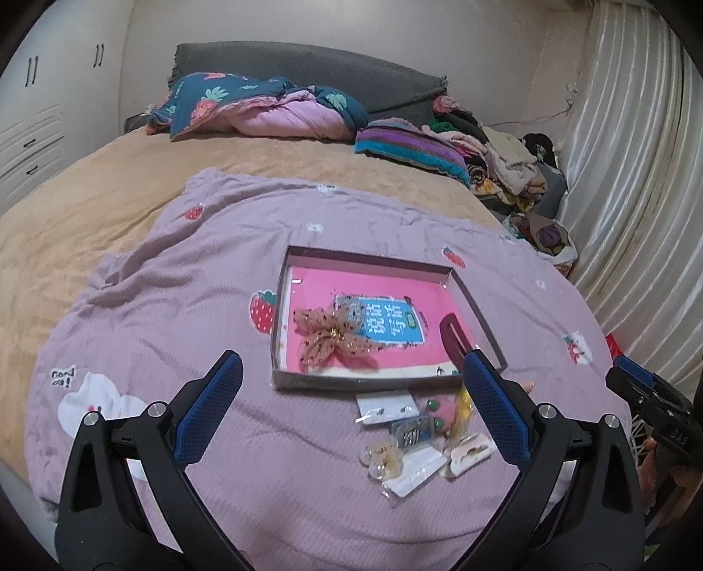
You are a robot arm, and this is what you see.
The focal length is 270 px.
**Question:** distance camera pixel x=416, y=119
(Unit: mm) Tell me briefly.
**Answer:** About 1792 millimetres from the camera.

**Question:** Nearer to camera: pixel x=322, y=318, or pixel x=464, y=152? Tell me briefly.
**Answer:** Pixel x=322, y=318 sits closer.

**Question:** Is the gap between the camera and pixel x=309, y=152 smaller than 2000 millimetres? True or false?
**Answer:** True

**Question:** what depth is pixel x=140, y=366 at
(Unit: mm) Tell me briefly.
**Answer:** About 229 millimetres from the camera.

